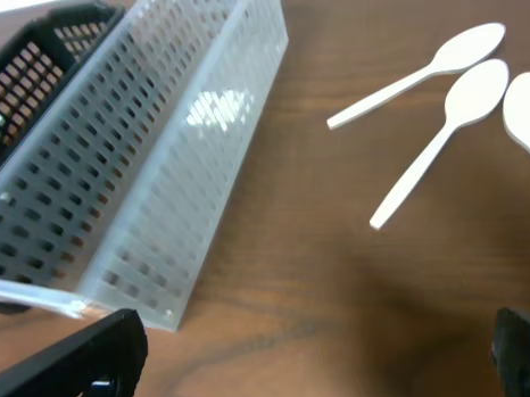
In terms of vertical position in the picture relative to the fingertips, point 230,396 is further down.
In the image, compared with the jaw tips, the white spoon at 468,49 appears higher.
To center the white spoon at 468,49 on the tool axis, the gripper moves 135 mm to the right and 60 mm up.
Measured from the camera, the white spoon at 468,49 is 321 mm away.
